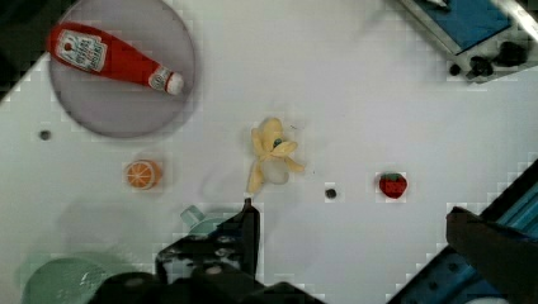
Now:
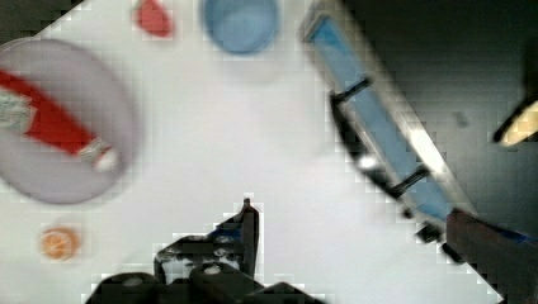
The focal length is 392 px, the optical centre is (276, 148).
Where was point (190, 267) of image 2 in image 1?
on the gripper
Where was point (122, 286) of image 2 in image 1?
on the gripper
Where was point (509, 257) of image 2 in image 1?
on the gripper
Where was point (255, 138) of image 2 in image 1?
hidden
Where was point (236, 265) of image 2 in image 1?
on the gripper
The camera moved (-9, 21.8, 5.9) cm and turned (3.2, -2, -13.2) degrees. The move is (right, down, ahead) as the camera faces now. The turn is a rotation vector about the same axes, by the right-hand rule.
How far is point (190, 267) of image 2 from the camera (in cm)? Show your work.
In image 1: it moves with the camera, so can't triangulate
Estimated depth: about 11.0 cm
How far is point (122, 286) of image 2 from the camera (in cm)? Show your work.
In image 1: it moves with the camera, so can't triangulate
Estimated depth: about 9.5 cm
